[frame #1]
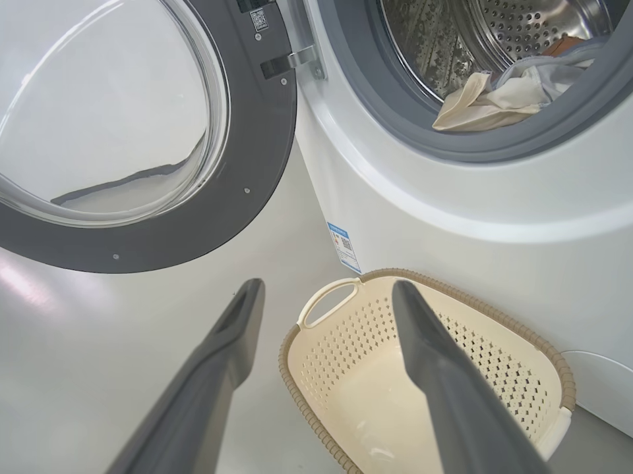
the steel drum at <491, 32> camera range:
24.1 in.
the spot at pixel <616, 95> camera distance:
8.4 in.
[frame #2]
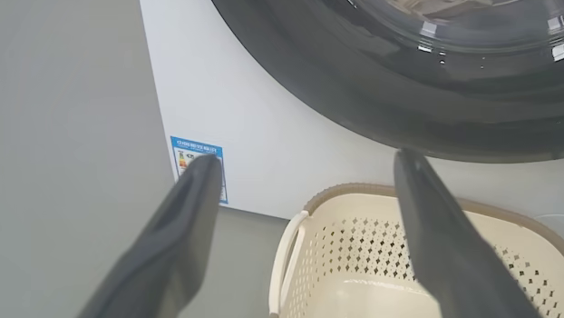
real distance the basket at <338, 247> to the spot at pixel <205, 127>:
8.7 in.
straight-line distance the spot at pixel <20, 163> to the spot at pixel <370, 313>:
22.4 in.
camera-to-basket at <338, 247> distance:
21.9 in.
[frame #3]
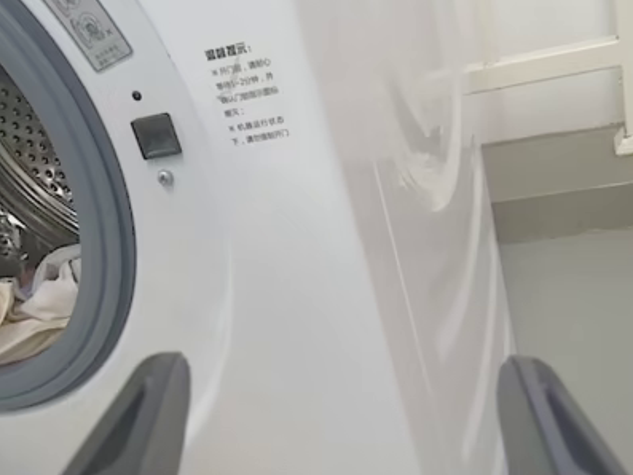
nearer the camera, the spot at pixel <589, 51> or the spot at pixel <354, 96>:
The spot at pixel <354, 96>.
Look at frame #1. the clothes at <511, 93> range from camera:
13.6 in.
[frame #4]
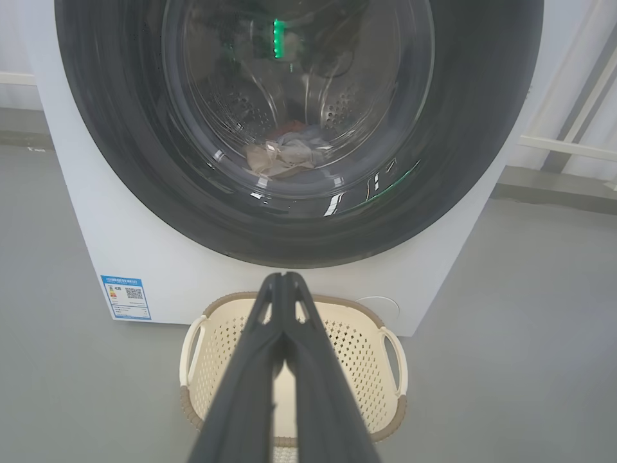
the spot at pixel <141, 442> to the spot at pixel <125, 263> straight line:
10.8 in.
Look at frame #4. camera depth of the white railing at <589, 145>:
52.1 in.
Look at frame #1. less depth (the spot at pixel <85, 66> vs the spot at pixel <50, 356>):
The spot at pixel <85, 66>.
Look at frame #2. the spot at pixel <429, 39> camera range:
14.8 in.
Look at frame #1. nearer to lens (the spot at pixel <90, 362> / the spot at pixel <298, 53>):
The spot at pixel <298, 53>.
